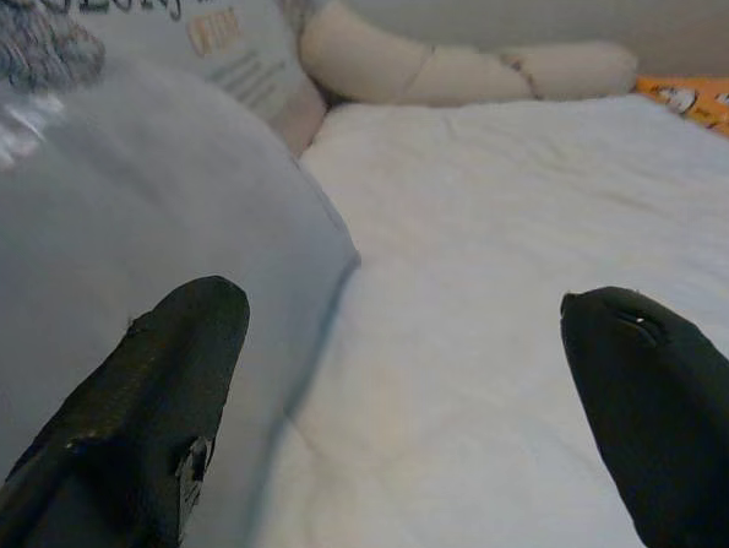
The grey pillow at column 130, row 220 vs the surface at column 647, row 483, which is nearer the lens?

Of the grey pillow at column 130, row 220 and the surface at column 647, row 483, nearest the camera position is the surface at column 647, row 483.

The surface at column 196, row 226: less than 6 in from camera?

no

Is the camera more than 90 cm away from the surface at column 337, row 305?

no

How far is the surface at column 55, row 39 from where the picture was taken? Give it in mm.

The camera sees the surface at column 55, row 39 at a depth of 386 mm.

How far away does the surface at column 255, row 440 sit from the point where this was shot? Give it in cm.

The range from the camera to the surface at column 255, row 440 is 27.5 cm.

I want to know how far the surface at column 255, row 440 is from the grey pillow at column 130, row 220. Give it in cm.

From the surface at column 255, row 440 to the grey pillow at column 130, row 220 it is 13.3 cm.

